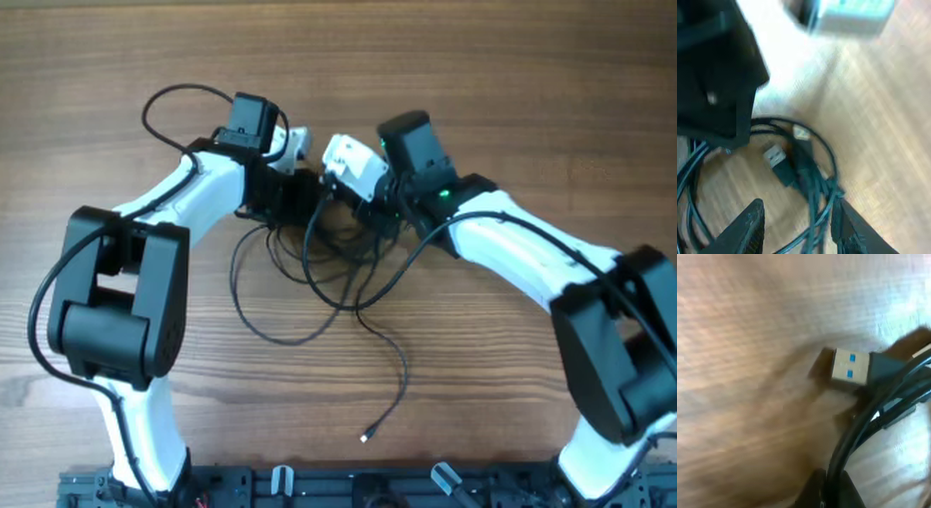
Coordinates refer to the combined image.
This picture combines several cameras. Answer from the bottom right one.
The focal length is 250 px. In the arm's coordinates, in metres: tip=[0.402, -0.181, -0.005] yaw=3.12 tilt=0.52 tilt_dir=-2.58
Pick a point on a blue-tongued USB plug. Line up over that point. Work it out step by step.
Blue-tongued USB plug: pixel (851, 368)
Going straight down, the gripper lands at: (822, 474)
Error right in the image: about 0.007 m
Error up in the image: about 0.043 m
Image right, in the arm's axes = (cos(yaw), sin(yaw)) = (cos(3.12), sin(3.12)) = (-1.000, 0.022)
Image up, in the arm's axes = (-sin(yaw), cos(yaw)) = (-0.022, -1.000)
Move = error right * image right + error up * image up = 0.007 * (-1.000, 0.022) + 0.043 * (-0.022, -1.000) = (-0.008, -0.043) m
Target = tip + move = (0.402, -0.181) + (-0.008, -0.043) = (0.394, -0.224) m
Distance to move = sqrt((-0.008)^2 + (-0.043)^2) = 0.044 m
Already lined up (within 0.02 m)? 0.044 >= 0.02, so no
